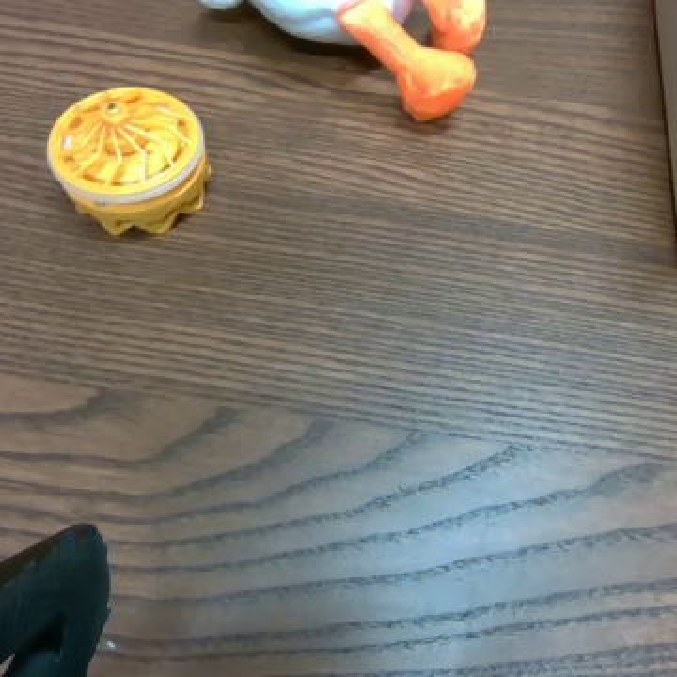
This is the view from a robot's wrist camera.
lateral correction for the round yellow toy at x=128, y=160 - left
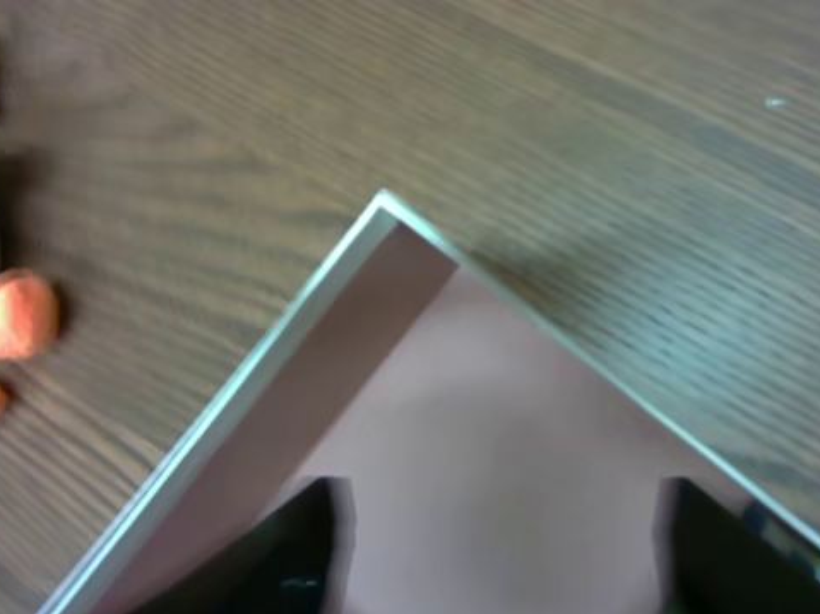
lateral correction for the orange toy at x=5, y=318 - left
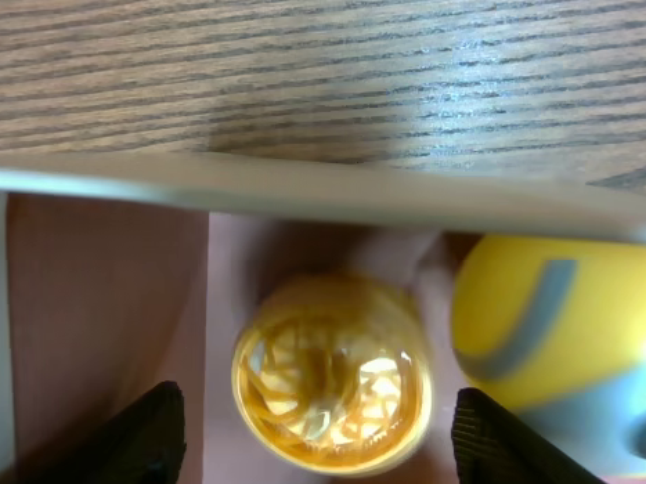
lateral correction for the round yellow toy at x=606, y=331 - right
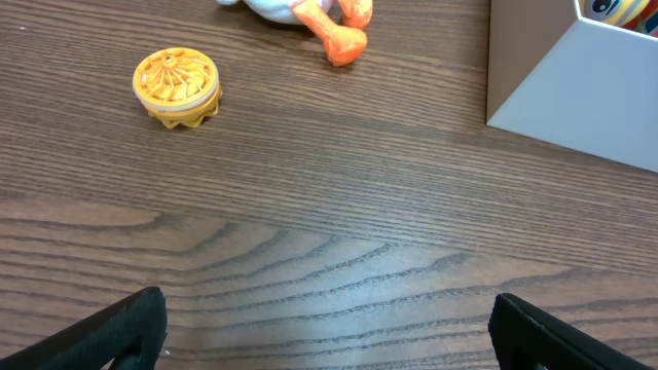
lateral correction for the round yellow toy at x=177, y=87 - left
